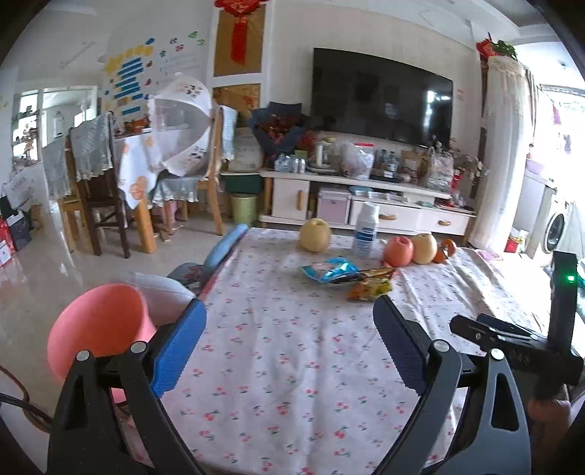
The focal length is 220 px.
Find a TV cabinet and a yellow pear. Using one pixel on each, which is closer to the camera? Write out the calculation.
TV cabinet: at (396, 223), depth ≈ 151.7 cm
Yellow pear: at (315, 234), depth ≈ 52.1 cm
Comparison: 52.1 < 151.7
Closer to the camera: yellow pear
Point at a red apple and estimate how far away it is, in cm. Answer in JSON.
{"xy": [399, 250], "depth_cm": 47.4}
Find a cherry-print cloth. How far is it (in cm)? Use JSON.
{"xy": [293, 365], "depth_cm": 26.6}
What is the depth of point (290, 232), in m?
0.635
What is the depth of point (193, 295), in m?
0.389
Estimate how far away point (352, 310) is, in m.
0.368
